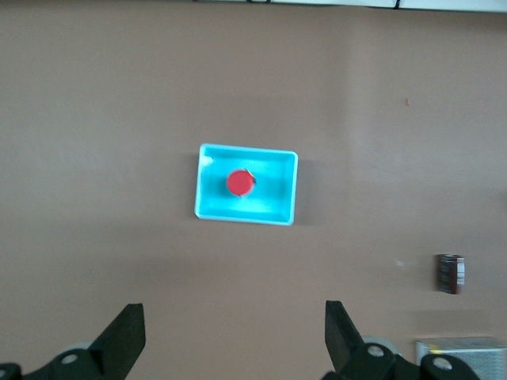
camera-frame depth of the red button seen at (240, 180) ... 44.4 cm
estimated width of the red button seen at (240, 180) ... 3.9 cm
